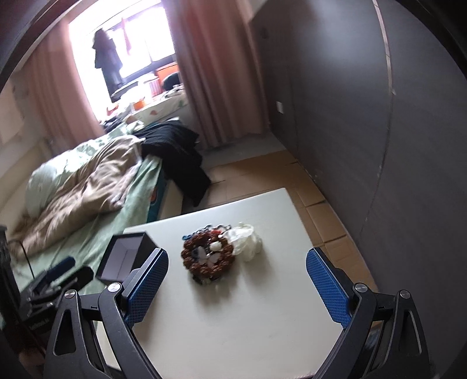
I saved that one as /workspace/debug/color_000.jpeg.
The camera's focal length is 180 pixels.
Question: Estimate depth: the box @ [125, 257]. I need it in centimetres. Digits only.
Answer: 35.0

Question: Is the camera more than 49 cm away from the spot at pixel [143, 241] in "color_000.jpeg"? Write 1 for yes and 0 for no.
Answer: 0

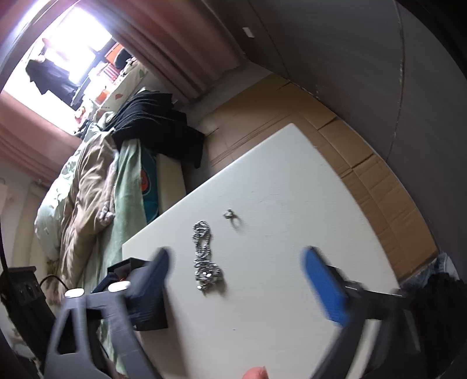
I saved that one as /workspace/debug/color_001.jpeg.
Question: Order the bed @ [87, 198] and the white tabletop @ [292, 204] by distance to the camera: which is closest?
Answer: white tabletop

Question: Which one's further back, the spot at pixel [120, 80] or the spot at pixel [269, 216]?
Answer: spot at pixel [120, 80]

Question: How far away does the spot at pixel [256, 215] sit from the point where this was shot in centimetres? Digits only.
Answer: 21.6

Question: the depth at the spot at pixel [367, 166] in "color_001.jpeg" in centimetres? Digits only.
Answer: 53.9

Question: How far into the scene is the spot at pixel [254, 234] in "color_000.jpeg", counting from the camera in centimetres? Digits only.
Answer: 30.1

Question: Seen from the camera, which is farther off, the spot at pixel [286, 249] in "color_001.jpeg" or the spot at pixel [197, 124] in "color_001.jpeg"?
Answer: spot at pixel [197, 124] in "color_001.jpeg"

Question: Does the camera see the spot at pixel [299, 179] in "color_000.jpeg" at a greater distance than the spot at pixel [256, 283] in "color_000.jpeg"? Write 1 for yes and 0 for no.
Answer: 1

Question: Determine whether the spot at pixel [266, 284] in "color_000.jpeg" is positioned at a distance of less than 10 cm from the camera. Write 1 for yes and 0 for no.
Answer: 0

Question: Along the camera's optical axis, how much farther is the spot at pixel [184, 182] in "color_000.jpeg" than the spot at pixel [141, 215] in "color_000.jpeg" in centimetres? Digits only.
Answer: 49.2

